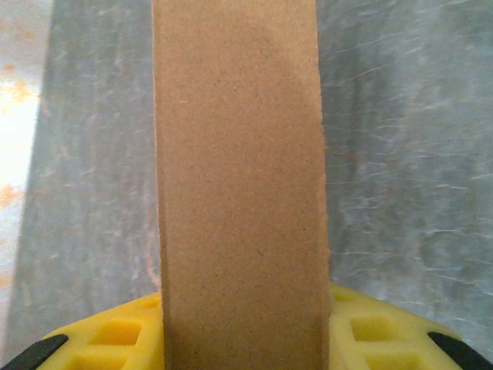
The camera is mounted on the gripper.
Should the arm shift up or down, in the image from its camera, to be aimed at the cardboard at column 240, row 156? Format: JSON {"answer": "up"}
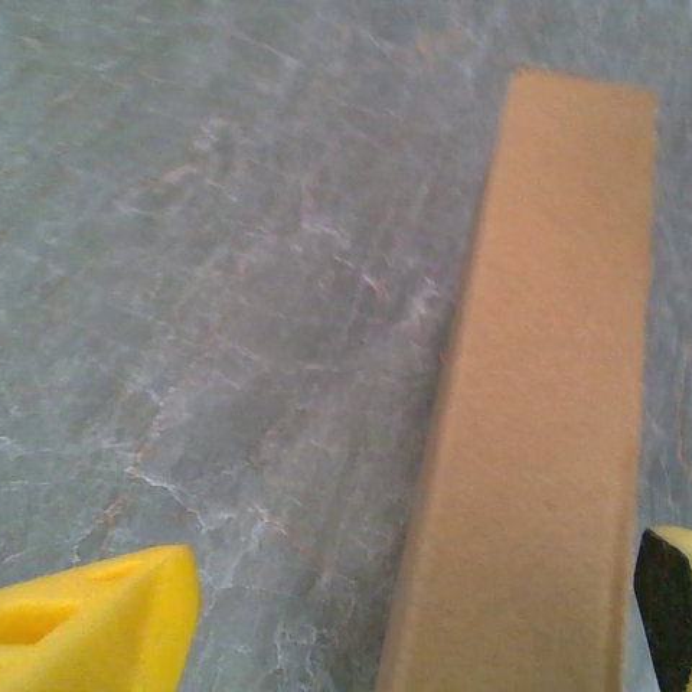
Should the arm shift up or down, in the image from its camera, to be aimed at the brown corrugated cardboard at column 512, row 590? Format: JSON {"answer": "down"}
